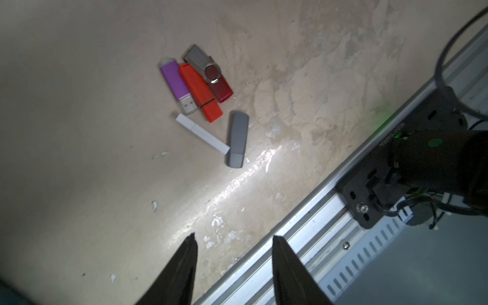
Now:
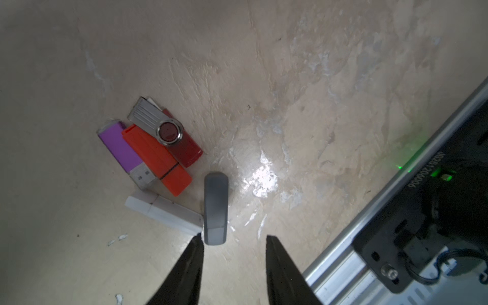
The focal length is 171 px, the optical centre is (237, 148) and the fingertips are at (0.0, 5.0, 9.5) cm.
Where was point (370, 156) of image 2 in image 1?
[352, 118]
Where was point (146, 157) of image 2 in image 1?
[193, 88]
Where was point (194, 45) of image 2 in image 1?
[233, 15]
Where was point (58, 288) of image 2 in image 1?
[108, 189]
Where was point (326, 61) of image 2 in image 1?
[324, 42]
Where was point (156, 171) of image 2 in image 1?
[198, 101]
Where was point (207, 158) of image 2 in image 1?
[234, 100]
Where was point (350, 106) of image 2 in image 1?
[340, 78]
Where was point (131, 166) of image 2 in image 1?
[181, 94]
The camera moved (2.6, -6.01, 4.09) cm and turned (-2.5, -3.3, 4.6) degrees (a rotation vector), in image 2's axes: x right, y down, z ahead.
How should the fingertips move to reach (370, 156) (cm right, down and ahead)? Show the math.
Match in image 1: (352, 118)
Lens distortion: small
Without the rotation = (352, 118) rotated by (2.5, 3.3, -4.6) degrees = (365, 99)
Disparity in y = 99 - 156 = -57 px
Pixels from centre = 99 - 148 = -49 px
Depth = (focal length · move down - pixels from centre · move ahead) / disparity = (171 · (-6.01) - (-49) · 4.09) / (-57) = (-1027.71 - (-200.41)) / (-57) = -827.3 / (-57) = 14.5 cm
Right of the camera = (x - centre x) · depth / focal length = (370 - 237) · 14.5 / 171 = 11.3 cm
Down from the camera = (y - centre y) · depth / focal length = (156 - 148) · 14.5 / 171 = 0.7 cm
Offset = (right, down, depth) - fingertips = (11.3, 0.7, 14.5) - (0.0, 5.0, 9.5) = (11.3, -4.3, 5.0) cm
Would the fingertips close on that exact spot? no
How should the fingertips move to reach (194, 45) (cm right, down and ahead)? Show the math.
Match in image 1: (233, 15)
Lens distortion: small, but non-square pixels can throw off triangulation
Depth by eye ≈ 11.9 cm
Right of the camera ≈ -3.0 cm
Down from the camera ≈ -6.7 cm
Offset = (right, down, depth) - fingertips = (-3.0, -6.7, 11.9) - (0.0, 5.0, 9.5) = (-3.0, -11.7, 2.4) cm
Would the fingertips close on that exact spot? no
